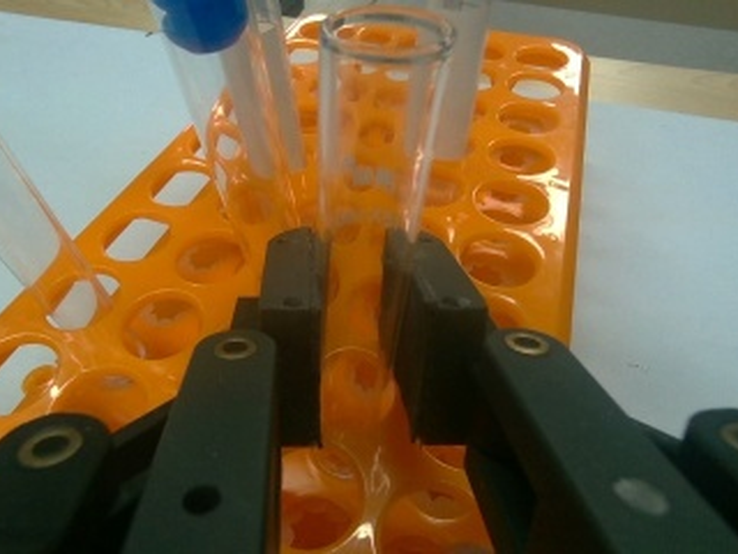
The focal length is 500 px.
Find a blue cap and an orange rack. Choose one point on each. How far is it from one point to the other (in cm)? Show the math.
Blue cap: at (201, 24), depth ≈ 7.0 cm
Orange rack: at (374, 490), depth ≈ 7.9 cm
Offset in the image plane ≈ 7.4 cm
Depth offset = 7.9 - 7.0 = 0.9 cm
Distance = √(offset in the image plane² + depth offset²) = √(7.4² + 0.9²) = 7.5 cm
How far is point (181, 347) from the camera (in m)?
0.112
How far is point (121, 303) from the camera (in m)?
0.118
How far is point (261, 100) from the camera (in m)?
0.087
